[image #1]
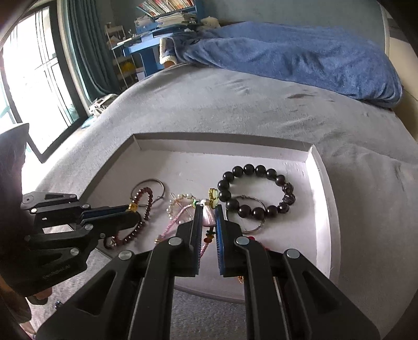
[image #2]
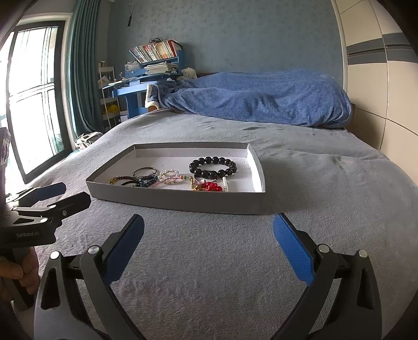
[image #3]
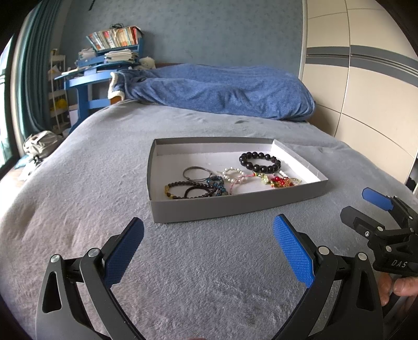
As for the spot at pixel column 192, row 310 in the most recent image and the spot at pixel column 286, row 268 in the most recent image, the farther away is the spot at pixel column 286, row 268 in the most recent image.
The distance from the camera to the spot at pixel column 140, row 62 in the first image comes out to 158 centimetres.
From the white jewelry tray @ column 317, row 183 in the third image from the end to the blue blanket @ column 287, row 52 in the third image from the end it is 73 centimetres.
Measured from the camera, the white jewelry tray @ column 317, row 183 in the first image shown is 16 centimetres away.
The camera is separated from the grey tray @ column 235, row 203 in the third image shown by 18 centimetres.
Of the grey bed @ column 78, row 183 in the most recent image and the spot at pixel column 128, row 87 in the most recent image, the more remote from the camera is the spot at pixel column 128, row 87 in the most recent image.
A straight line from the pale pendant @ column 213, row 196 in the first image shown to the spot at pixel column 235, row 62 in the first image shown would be 80 centimetres long.
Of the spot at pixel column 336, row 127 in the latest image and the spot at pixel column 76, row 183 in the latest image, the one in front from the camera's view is the spot at pixel column 76, row 183 in the latest image.
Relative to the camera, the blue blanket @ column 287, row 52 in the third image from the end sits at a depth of 53 centimetres.
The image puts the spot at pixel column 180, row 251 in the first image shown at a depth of 8 centimetres.
